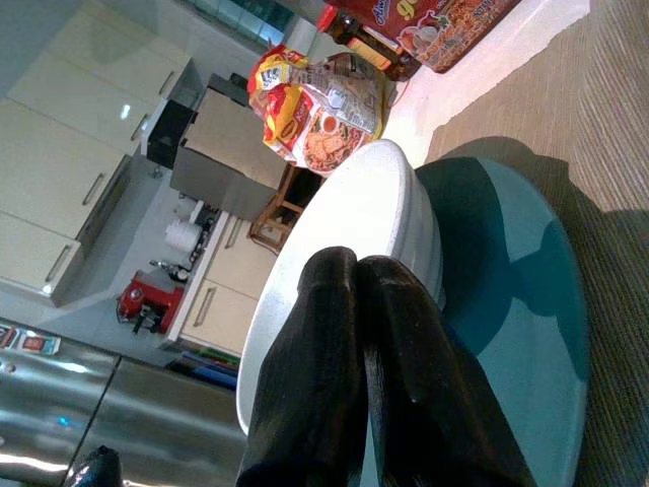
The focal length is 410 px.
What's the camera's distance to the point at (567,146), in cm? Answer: 17.5
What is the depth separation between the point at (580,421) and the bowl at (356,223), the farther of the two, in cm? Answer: 14.7
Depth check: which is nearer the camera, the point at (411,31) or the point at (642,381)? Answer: point at (642,381)
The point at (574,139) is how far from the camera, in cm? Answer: 16.2
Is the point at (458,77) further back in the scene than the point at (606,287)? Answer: Yes.
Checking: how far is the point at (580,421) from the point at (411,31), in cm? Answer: 30.1
